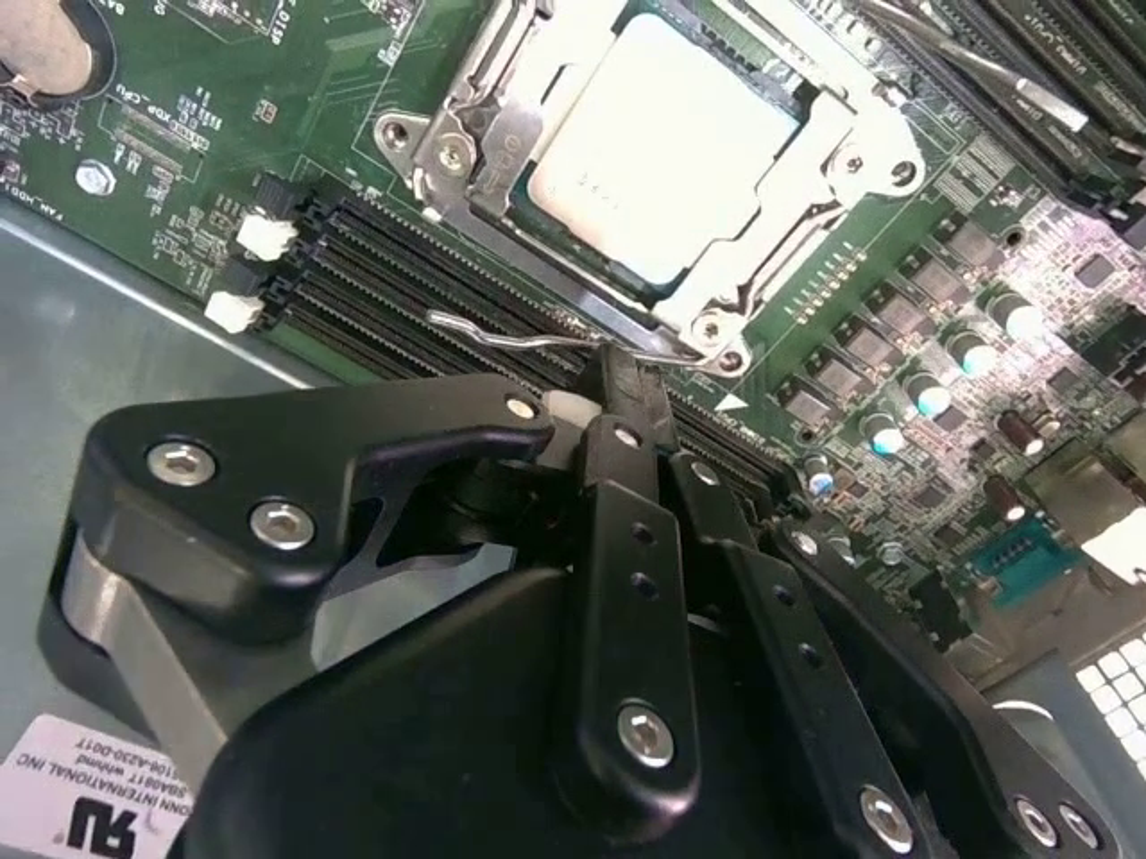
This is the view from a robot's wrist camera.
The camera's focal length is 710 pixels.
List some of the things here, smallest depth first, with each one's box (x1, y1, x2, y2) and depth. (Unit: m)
1. cylindrical capacitor: [987, 292, 1044, 340]; 0.162 m
2. cylindrical capacitor: [947, 331, 997, 378]; 0.168 m
3. cylindrical capacitor: [904, 372, 953, 419]; 0.174 m
4. cylindrical capacitor: [861, 413, 906, 456]; 0.181 m
5. cylindrical capacitor: [997, 410, 1046, 456]; 0.182 m
6. cylindrical capacitor: [1033, 413, 1062, 440]; 0.185 m
7. cylindrical capacitor: [804, 455, 834, 498]; 0.189 m
8. cylindrical capacitor: [983, 474, 1026, 523]; 0.193 m
9. cylindrical capacitor: [877, 540, 906, 567]; 0.212 m

